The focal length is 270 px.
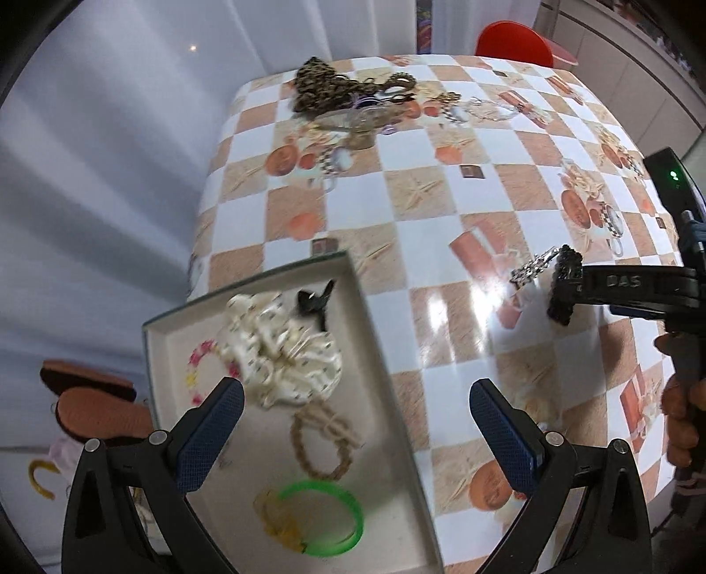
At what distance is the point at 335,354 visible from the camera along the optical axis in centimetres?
20.2

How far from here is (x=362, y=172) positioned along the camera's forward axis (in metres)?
0.26

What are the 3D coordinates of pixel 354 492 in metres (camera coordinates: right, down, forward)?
(-0.001, 0.152, 0.179)

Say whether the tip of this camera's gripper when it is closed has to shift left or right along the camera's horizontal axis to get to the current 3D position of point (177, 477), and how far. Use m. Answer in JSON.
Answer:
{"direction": "left", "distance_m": 0.050}

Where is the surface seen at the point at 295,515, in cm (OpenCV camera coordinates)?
(-5.1, 18.2, 17.6)

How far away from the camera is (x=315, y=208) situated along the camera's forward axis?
0.841 feet

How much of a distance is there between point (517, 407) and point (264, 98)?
0.53 meters

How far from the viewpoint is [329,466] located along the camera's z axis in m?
0.19

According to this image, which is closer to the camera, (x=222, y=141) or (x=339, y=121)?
(x=339, y=121)

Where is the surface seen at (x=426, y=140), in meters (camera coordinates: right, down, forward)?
(0.083, -0.187, 0.270)

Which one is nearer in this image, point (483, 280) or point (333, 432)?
point (333, 432)

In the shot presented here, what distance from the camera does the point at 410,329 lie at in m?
0.22

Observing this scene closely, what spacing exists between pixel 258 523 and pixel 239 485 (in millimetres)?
43

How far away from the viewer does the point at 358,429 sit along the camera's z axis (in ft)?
0.64

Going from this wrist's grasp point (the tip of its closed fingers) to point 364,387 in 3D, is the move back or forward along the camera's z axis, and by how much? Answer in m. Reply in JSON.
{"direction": "forward", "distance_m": 0.072}

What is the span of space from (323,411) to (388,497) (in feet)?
0.30

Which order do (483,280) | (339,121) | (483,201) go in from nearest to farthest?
(483,280)
(483,201)
(339,121)

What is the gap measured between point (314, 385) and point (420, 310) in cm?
10.3

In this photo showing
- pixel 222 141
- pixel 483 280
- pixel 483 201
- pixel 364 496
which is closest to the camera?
pixel 364 496

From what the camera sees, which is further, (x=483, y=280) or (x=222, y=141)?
(x=222, y=141)

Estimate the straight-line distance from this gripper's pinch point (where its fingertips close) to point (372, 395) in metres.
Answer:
0.08

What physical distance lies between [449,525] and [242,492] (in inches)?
7.28

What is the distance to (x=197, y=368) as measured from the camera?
21.9 cm

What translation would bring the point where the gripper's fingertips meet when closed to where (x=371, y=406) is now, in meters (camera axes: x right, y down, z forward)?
(0.012, 0.045, 0.068)

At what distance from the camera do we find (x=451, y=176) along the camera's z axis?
252 mm

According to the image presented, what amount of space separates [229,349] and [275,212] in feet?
0.50

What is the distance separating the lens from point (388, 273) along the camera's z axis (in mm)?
231
